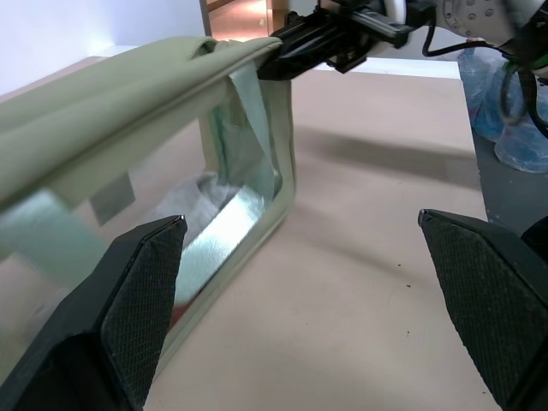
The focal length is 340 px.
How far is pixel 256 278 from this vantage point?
0.866 ft

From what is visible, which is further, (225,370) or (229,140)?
(229,140)

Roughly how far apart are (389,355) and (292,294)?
77 mm

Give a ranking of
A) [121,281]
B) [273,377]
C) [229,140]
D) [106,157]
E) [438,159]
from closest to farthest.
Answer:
[121,281], [106,157], [273,377], [229,140], [438,159]

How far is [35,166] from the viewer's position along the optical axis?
0.427 feet

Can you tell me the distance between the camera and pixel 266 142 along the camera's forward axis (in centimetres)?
25.3

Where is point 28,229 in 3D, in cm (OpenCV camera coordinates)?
(-9.2, 0.9, 12.5)

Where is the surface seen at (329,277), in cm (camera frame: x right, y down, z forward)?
(4.3, 5.7, 26.2)

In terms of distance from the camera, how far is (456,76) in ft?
1.868

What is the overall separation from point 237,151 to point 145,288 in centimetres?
21.2

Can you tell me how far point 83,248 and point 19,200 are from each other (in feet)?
0.092

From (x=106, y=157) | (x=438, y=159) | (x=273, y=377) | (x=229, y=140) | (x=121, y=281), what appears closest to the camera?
(x=121, y=281)

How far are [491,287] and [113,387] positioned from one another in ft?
0.254

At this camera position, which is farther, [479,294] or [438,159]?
[438,159]

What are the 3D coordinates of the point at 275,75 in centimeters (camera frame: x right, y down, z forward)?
(0.1, -8.9, 23.1)

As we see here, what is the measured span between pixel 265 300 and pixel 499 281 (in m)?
0.197

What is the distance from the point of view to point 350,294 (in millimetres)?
249

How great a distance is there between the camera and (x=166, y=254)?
0.279ft

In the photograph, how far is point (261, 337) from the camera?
0.745 ft

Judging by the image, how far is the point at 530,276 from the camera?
0.062 m

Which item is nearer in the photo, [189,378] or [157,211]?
[189,378]

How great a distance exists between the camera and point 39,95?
0.573 ft

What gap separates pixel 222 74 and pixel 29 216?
12.0 centimetres
